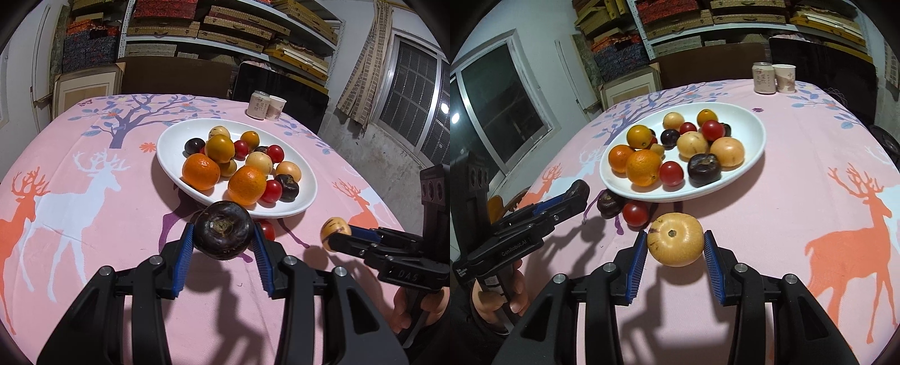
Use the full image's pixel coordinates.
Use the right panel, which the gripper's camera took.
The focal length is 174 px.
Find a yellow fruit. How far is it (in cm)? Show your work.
Location: (675, 238)
Opposite edges: (675, 212), (675, 267)
Apparent size = 267 - 212 = 55 px
True size ≈ 3.8 cm
Depth = focal length · true size / apparent size = 174 · 3.8 / 55 = 12.0 cm
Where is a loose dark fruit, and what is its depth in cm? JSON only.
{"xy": [610, 202], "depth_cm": 21.3}
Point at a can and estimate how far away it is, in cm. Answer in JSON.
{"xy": [764, 77], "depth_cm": 34.3}
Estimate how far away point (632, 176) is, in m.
0.205
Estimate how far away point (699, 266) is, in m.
0.147
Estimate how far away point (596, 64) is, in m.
1.272
